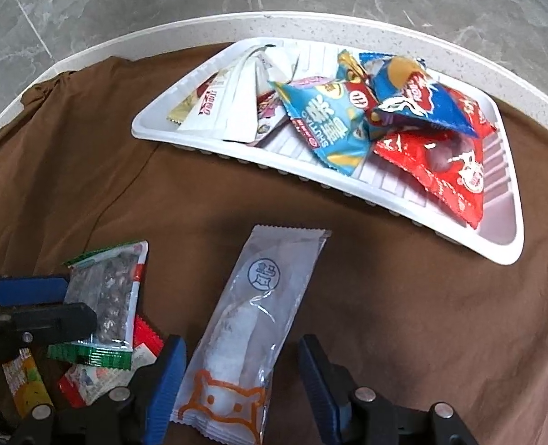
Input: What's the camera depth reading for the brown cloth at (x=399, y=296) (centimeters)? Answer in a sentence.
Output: The camera is 12.9 cm from the brown cloth at (x=399, y=296).
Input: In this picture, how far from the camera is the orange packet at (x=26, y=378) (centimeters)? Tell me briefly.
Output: Depth: 10.4 cm.
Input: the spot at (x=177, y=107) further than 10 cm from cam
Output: yes
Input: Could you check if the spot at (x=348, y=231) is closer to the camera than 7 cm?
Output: no
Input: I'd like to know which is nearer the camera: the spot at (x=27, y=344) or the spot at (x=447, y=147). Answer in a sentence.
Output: It's the spot at (x=27, y=344).
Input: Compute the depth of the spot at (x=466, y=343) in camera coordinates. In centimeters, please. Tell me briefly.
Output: 11.1 cm from the camera.
